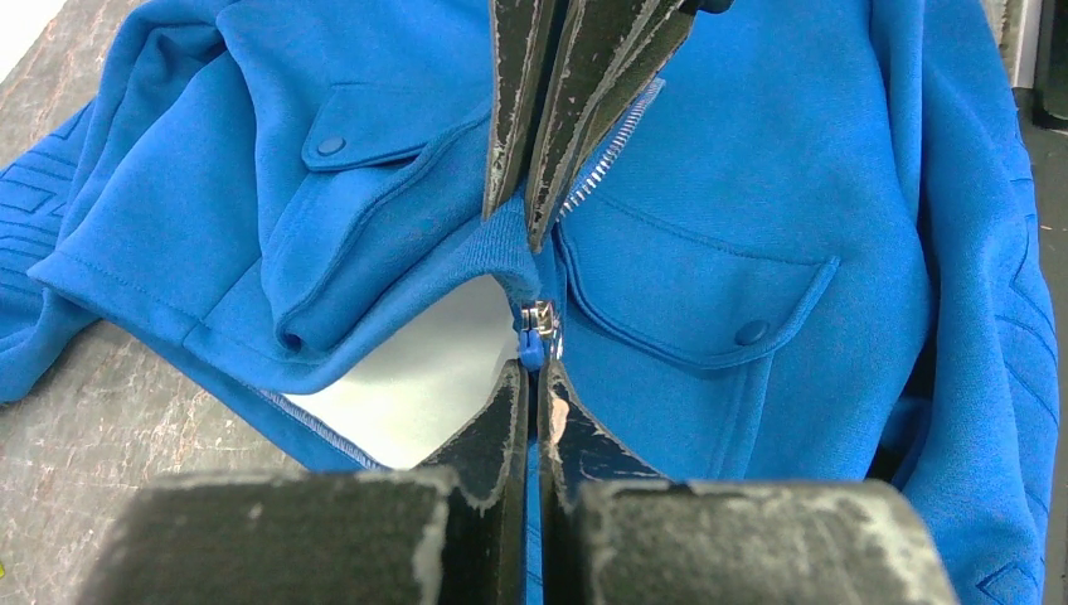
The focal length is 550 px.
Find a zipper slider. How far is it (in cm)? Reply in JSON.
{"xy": [539, 333], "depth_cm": 13.4}
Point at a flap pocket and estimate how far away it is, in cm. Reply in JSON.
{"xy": [705, 301], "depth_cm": 27.9}
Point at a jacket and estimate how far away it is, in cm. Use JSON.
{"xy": [787, 274], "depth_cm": 26.2}
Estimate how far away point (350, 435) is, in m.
0.290
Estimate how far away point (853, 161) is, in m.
0.270
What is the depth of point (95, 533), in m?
0.294
